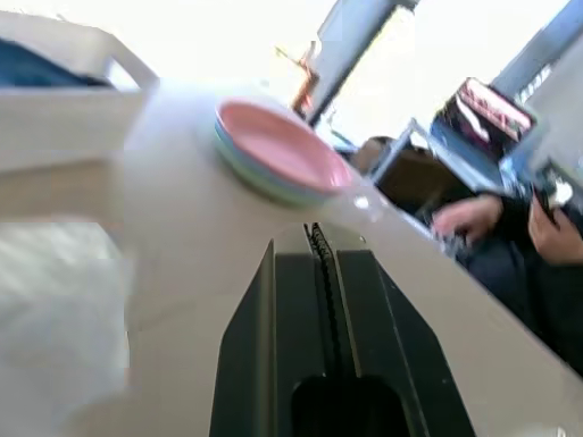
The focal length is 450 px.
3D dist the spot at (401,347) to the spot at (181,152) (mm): 463
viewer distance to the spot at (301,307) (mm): 66
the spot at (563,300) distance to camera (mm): 847
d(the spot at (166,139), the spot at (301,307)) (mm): 469
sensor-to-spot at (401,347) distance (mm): 63
